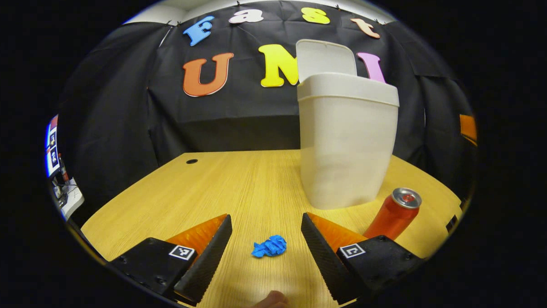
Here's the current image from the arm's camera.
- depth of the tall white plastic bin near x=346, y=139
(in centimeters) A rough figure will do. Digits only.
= 21
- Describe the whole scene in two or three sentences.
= A fisheye view shows a light wooden table with a tall white bin, a red can and a small crumpled blue item on it. Two dark gripper fingers with orange parts and square markers reach in from the bottom. Behind the table hangs black fabric decorated with colourful letters.
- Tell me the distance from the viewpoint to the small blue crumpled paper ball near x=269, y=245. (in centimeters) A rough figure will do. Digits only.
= 17
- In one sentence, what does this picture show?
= A gripper is open over a wooden table that has a white bin, a red can and a crumpled blue object on it, in front of a black backdrop with colourful letters.
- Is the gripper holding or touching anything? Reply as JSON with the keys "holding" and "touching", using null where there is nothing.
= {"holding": null, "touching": null}
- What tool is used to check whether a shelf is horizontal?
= A spirit level
